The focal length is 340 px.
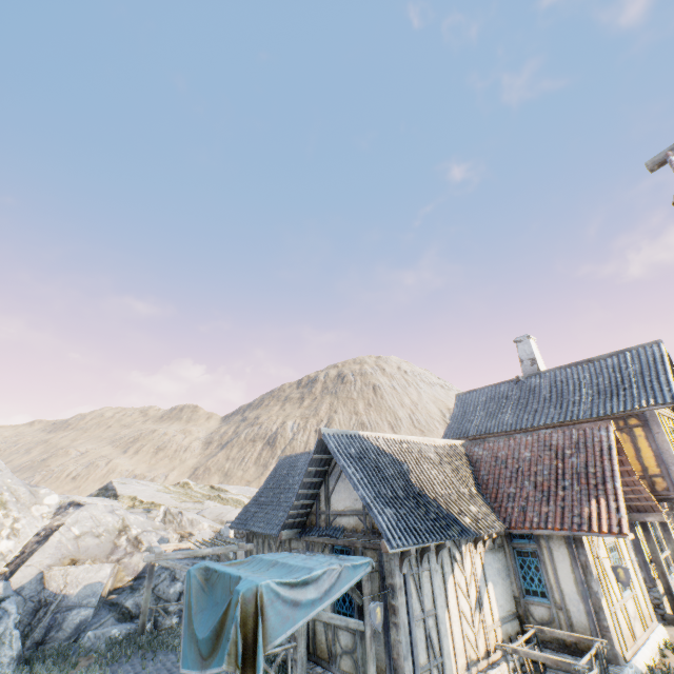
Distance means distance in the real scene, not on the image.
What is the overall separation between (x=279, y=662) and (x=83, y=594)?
387 inches

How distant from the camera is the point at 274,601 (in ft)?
21.2

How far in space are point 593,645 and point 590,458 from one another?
4722 mm

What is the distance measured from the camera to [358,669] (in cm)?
810

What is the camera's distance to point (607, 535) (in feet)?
28.8

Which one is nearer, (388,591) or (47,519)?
(388,591)

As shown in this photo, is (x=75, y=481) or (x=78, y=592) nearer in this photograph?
(x=78, y=592)

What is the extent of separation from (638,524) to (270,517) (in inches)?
580

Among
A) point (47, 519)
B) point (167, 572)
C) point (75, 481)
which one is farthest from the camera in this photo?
point (75, 481)

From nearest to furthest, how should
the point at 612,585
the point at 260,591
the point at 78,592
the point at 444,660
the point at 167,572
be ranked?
the point at 260,591 < the point at 444,660 < the point at 612,585 < the point at 78,592 < the point at 167,572

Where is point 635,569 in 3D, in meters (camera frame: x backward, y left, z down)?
(-11.04, -9.78, 7.61)

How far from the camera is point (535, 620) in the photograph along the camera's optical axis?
9.80m

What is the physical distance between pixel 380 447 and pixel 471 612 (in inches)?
191

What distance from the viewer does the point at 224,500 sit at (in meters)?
29.5

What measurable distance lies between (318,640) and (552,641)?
6518 millimetres

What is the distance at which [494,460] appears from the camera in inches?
516

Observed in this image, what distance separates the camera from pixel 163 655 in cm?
1111

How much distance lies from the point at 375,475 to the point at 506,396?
12098 mm

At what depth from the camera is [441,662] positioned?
786 cm

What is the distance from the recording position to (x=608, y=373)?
50.0 ft

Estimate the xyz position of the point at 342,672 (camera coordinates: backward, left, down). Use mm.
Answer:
(-8430, -145, 8390)

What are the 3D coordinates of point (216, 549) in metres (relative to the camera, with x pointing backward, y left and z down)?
(-12.22, 4.37, 7.69)
